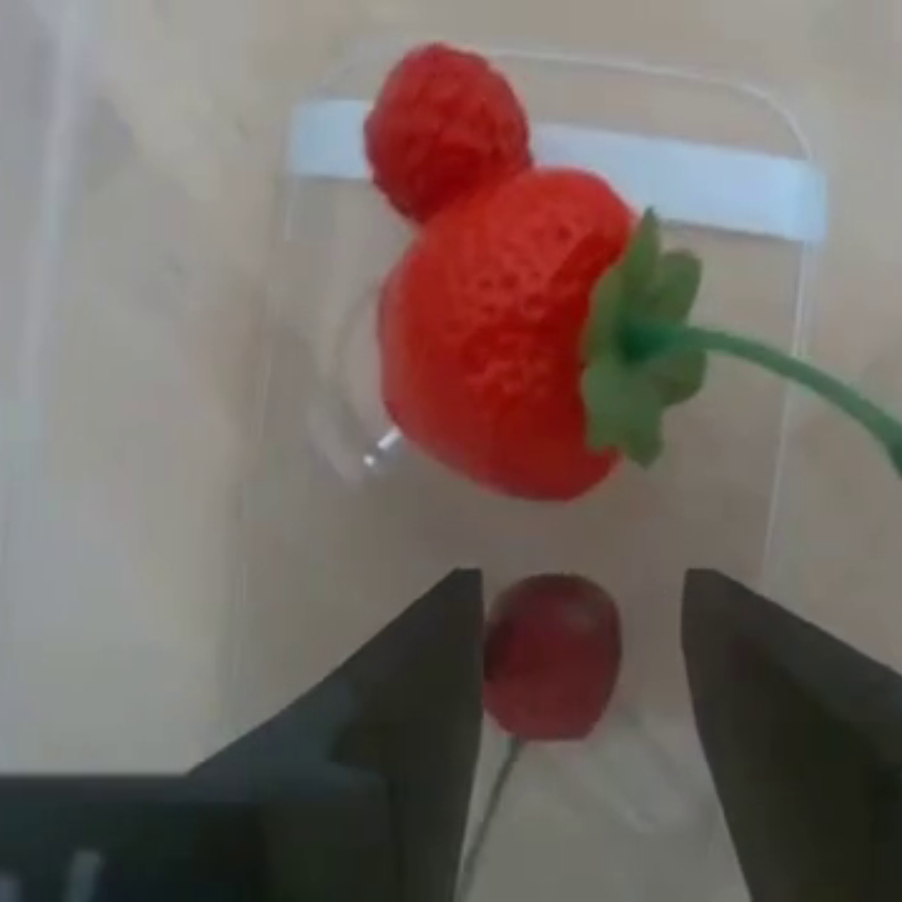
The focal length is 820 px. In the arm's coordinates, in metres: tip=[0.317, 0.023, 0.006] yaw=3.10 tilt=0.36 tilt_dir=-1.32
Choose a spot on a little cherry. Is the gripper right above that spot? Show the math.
Little cherry: at (552, 657)
Spot straight below the gripper: (598, 577)
Offset right in the image ≈ -0.007 m
Offset up in the image ≈ -0.010 m
Image right, in the arm's axes = (cos(yaw), sin(yaw)) = (cos(3.10), sin(3.10)) = (-0.999, 0.042)
Image up, in the arm's axes = (-sin(yaw), cos(yaw)) = (-0.042, -0.999)
Move = offset right · image right + offset up · image up = -0.007 · (-0.999, 0.042) + (-0.010) · (-0.042, -0.999) = (0.007, 0.010) m
Target = tip + move = (0.317, 0.023) + (0.007, 0.010) = (0.324, 0.033) m
Length of the move = √(0.007² + 0.010²) = 0.012 m
Lined up (within 0.02 m)? 0.012 < 0.02, so yes
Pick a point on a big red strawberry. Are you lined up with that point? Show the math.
Big red strawberry: at (524, 329)
Spot straight below the gripper: (598, 577)
Offset right in the image ≈ -0.007 m
Offset up in the image ≈ 0.033 m
Image right, in the arm's axes = (cos(yaw), sin(yaw)) = (cos(3.10), sin(3.10)) = (-0.999, 0.042)
Image up, in the arm's axes = (-sin(yaw), cos(yaw)) = (-0.042, -0.999)
Move = offset right · image right + offset up · image up = -0.007 · (-0.999, 0.042) + 0.033 · (-0.042, -0.999) = (0.006, -0.033) m
Target = tip + move = (0.317, 0.023) + (0.006, -0.033) = (0.323, -0.010) m
Length of the move = √(0.006² + (-0.033)²) = 0.034 m
Lined up (within 0.02 m)? 0.034 ≥ 0.02, so no
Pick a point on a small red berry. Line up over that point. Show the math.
Small red berry: at (449, 126)
Spot straight below the gripper: (598, 577)
Offset right in the image ≈ -0.019 m
Offset up in the image ≈ 0.060 m
Image right, in the arm's axes = (cos(yaw), sin(yaw)) = (cos(3.10), sin(3.10)) = (-0.999, 0.042)
Image up, in the arm's axes = (-sin(yaw), cos(yaw)) = (-0.042, -0.999)
Move = offset right · image right + offset up · image up = -0.019 · (-0.999, 0.042) + 0.060 · (-0.042, -0.999) = (0.016, -0.061) m
Target = tip + move = (0.317, 0.023) + (0.016, -0.061) = (0.333, -0.038) m
Length of the move = √(0.016² + (-0.061)²) = 0.063 m
Already lined up (within 0.02 m)? 0.063 ≥ 0.02, so no
